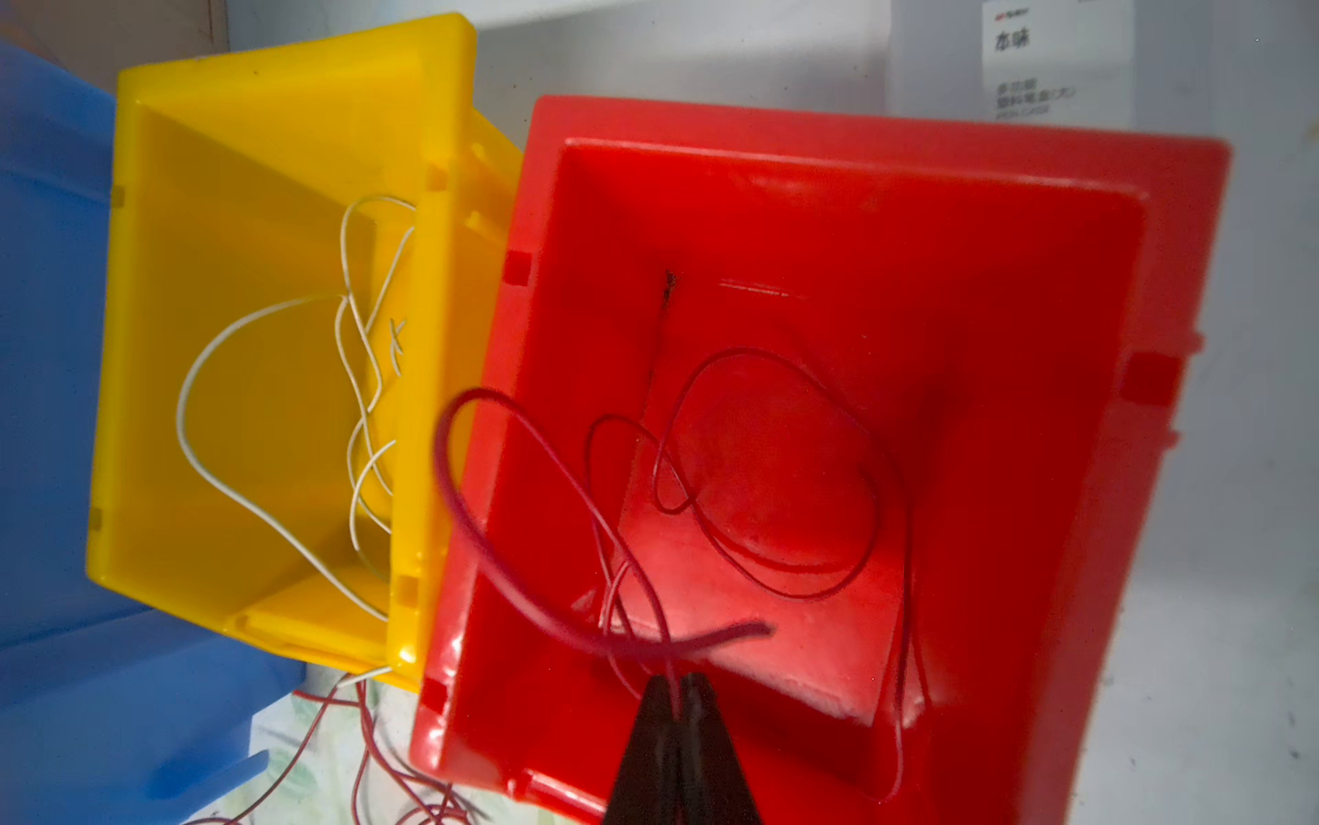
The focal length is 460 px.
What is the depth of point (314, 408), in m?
0.19
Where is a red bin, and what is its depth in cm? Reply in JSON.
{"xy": [945, 221], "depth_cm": 9.2}
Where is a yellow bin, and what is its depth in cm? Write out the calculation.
Pixel: (258, 139)
Endpoints: (282, 654), (326, 40)
Span in pixels = sqrt((326 - 282)**2 + (654 - 40)**2) = 616 px
Actual span ~ 18.0 cm
Depth = focal length * actual span / span in pixels = 460 * 18.0 / 616 = 13.4 cm
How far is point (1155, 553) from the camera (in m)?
0.13
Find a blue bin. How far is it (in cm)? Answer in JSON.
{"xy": [130, 694], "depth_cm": 15.2}
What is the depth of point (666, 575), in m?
0.17
